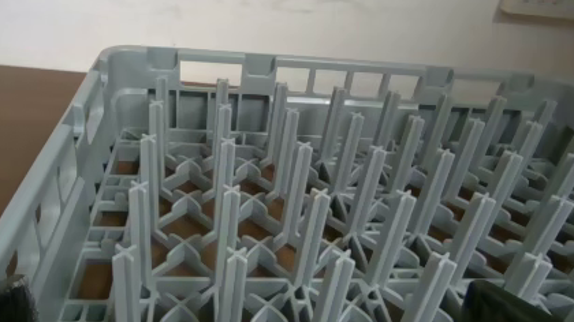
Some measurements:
lens-to-point at (294, 40) distance (millimetres)	597
closer to camera (the point at (371, 141) vs the point at (112, 321))	point at (112, 321)
the point at (208, 288) depth value (millimetres)	293
distance from camera to the point at (164, 182) (millimetres)	373
the point at (81, 218) depth (millimetres)	294
the point at (7, 169) camera depth (millimetres)	388
true distance the point at (294, 40) to the point at (81, 218) (millimetres)	395
